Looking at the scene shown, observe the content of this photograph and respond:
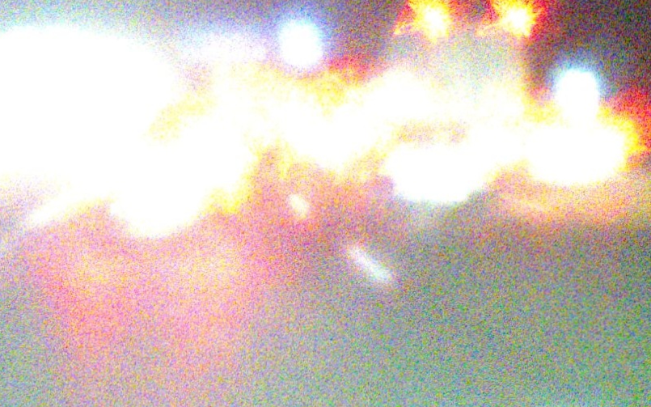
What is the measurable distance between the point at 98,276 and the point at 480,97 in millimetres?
44983

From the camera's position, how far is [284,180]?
95.8 feet

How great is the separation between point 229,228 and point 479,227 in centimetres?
1159

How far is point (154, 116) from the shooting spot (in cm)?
2906

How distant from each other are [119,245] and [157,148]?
1086 millimetres

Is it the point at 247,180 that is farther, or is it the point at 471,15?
the point at 471,15

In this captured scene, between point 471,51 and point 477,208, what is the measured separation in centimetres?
3339

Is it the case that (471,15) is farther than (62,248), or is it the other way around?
(471,15)

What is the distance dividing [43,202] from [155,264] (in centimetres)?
134

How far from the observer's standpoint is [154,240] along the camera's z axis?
29010 millimetres

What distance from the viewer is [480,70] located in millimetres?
73393

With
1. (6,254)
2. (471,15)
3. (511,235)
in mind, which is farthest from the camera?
(471,15)

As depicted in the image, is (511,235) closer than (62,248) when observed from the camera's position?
No

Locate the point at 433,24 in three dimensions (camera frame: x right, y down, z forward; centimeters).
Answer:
(287, -470, 7337)

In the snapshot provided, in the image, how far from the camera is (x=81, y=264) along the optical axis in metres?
29.0

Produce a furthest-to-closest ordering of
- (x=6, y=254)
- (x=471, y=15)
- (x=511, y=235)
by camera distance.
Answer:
1. (x=471, y=15)
2. (x=511, y=235)
3. (x=6, y=254)

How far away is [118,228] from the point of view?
29.0 metres

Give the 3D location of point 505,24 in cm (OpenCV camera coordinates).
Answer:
(474, -469, 7346)

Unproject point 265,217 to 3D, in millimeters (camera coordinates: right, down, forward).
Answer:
(-627, 142, 29165)

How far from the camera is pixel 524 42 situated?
241 feet

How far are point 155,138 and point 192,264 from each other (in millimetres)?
1367

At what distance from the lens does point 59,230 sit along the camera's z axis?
2895 cm

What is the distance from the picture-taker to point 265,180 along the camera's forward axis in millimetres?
29133
